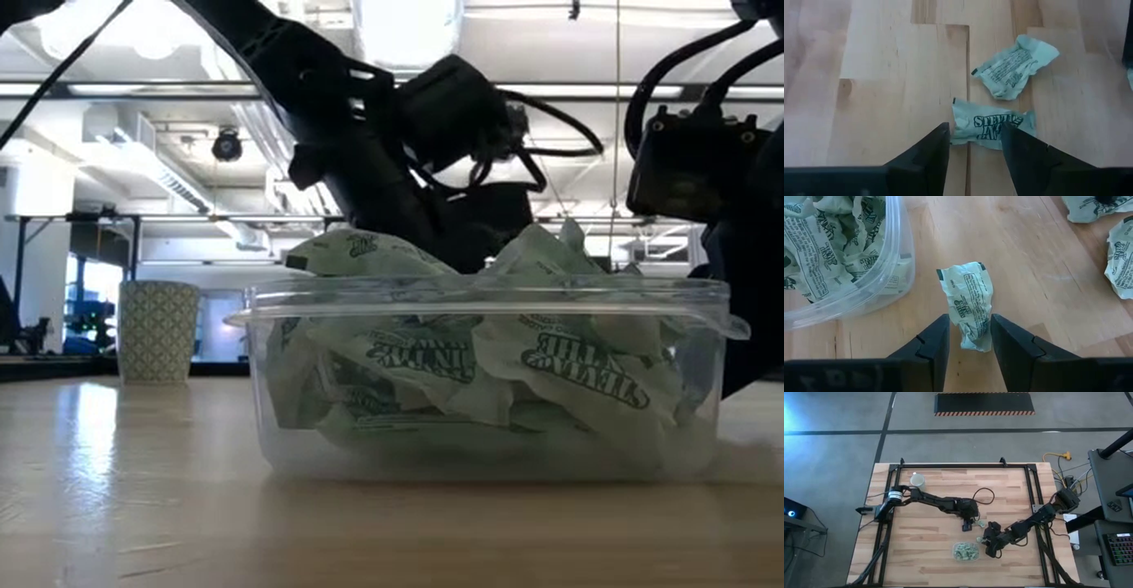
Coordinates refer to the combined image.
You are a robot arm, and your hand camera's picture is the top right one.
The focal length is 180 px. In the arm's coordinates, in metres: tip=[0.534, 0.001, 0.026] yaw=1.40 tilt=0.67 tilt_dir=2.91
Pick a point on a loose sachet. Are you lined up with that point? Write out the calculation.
Loose sachet: at (987, 126)
Where the gripper would land, going straight down: (976, 130)
Offset right in the image ≈ 0.006 m
Offset up in the image ≈ 0.002 m
Image right, in the arm's axes = (cos(yaw), sin(yaw)) = (cos(1.40), sin(1.40)) = (0.170, 0.985)
Image up, in the arm's axes = (-sin(yaw), cos(yaw)) = (-0.985, 0.170)
Move = offset right × image right + offset up × image up = 0.006 × (0.170, 0.985) + 0.002 × (-0.985, 0.170) = (-0.001, 0.006) m
Target = tip + move = (0.534, 0.001) + (-0.001, 0.006) = (0.533, 0.007) m
Length of the move = √((-0.001)² + 0.006²) = 0.006 m
Lined up (within 0.02 m)? 0.006 < 0.02, so yes
